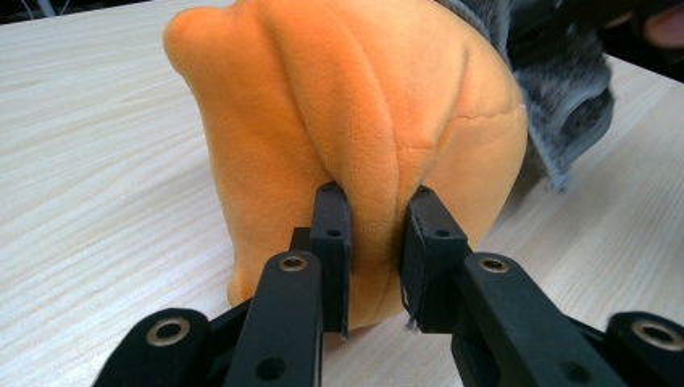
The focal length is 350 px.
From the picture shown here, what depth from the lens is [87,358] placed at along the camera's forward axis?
5.12 inches

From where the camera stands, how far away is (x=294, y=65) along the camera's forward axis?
8.7 centimetres

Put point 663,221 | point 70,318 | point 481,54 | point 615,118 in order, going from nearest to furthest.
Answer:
point 481,54, point 70,318, point 663,221, point 615,118

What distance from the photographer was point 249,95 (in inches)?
3.66

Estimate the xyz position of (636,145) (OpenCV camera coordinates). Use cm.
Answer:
(21.5, -3.5, 25.4)

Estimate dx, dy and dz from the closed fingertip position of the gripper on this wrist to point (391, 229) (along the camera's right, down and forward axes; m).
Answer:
(0.003, 0.002, -0.022)

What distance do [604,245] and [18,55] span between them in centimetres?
42.0

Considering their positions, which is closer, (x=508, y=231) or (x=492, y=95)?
(x=492, y=95)

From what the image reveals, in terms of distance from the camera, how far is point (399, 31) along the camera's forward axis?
91 millimetres

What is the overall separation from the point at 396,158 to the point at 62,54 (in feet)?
1.037

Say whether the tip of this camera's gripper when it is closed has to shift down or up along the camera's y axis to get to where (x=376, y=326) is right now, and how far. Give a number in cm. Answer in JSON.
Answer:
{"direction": "down", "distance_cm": 4.9}

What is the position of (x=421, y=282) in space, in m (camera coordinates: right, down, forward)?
(0.017, 0.020, 0.077)

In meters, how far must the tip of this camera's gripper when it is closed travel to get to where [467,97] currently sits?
0.051

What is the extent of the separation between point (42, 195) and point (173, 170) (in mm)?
63

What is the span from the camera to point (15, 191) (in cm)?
18.0

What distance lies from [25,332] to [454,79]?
184 millimetres

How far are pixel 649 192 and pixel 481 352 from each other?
0.747ft

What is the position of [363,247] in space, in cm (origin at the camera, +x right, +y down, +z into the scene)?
(0.6, 1.4, 9.4)

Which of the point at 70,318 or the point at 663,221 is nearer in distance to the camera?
the point at 70,318

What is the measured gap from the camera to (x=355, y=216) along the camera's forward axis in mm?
92

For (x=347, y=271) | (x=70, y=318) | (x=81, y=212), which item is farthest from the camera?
(x=81, y=212)

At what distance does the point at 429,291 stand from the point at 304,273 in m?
0.028

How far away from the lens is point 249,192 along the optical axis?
0.104 m

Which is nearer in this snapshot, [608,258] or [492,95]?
[492,95]

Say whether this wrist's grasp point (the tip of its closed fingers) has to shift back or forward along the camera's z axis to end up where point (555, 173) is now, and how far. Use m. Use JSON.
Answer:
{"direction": "forward", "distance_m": 0.052}

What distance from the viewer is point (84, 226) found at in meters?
0.169

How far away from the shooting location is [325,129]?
8.9 centimetres
